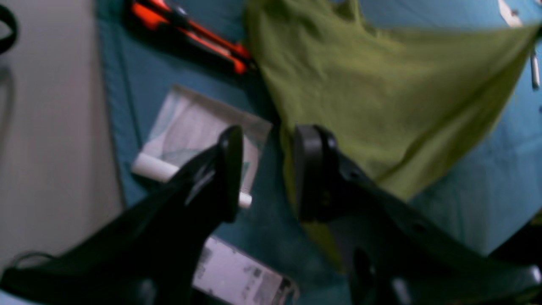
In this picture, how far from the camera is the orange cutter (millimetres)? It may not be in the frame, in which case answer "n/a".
It's about 243 millimeters away.
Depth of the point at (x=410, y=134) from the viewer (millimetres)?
That's 338 millimeters.
